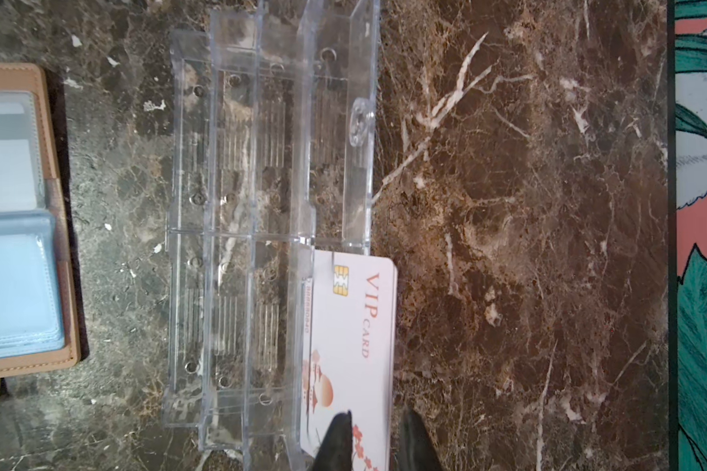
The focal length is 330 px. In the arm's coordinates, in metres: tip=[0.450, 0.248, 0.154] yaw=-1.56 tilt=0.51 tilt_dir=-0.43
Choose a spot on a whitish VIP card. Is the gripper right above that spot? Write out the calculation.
Whitish VIP card: pixel (349, 326)
Spot straight below the gripper: (348, 377)
Gap right in the picture ≈ 0.001 m
Gap up in the picture ≈ 0.018 m
Picture right, in the arm's axes = (cos(yaw), sin(yaw)) = (cos(-1.56), sin(-1.56)) = (0.011, -1.000)
Picture up, in the arm's axes = (-sin(yaw), cos(yaw)) = (1.000, 0.011)
Move = gap right × picture right + gap up × picture up = 0.001 × (0.011, -1.000) + 0.018 × (1.000, 0.011) = (0.018, -0.001) m
Target = tip + move = (0.450, 0.248) + (0.018, -0.001) = (0.468, 0.247) m
Distance to move = √(0.018² + (-0.001)²) = 0.018 m
Lined up (within 0.02 m)? 0.018 < 0.02, so yes
